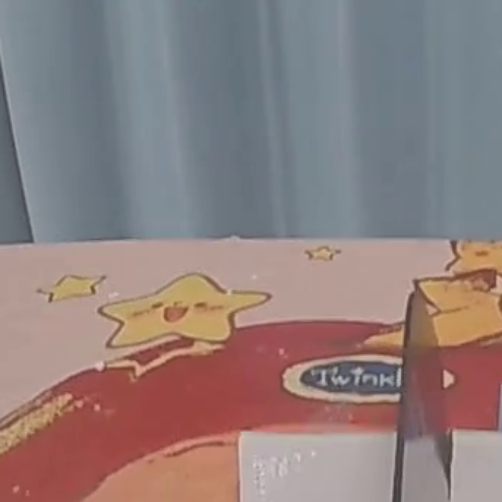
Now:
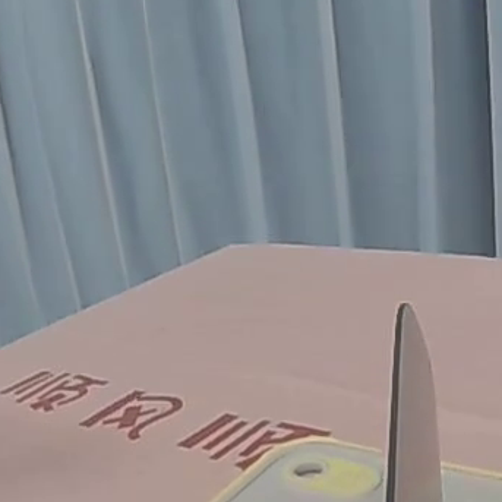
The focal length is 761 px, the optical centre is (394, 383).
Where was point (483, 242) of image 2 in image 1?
[14, 218]
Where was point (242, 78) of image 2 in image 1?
out of view
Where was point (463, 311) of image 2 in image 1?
out of view
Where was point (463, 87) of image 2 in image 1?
out of view
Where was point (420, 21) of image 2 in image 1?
out of view
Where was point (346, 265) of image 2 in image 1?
out of view
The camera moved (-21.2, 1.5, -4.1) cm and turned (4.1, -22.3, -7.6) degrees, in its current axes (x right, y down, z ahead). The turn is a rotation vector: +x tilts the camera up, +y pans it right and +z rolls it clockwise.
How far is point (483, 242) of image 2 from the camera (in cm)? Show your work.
Match in image 1: (14, 218)
Lens distortion: too large to triangulate
Estimated depth ≈ 116.7 cm
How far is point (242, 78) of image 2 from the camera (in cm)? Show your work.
Match in image 1: out of view, so can't triangulate
Estimated depth ≈ 126.0 cm
